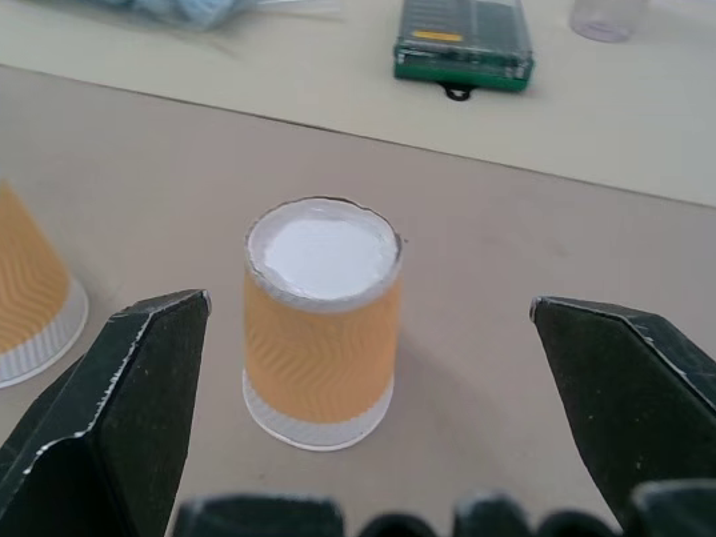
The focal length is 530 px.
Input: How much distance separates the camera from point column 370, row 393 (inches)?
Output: 8.3 inches
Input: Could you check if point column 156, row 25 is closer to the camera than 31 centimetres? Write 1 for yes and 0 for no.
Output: 0
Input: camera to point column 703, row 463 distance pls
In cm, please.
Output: 6.3 centimetres
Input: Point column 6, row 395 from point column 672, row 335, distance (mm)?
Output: 243 millimetres
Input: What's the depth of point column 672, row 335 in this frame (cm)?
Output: 7.5 centimetres
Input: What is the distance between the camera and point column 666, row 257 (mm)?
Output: 314 millimetres
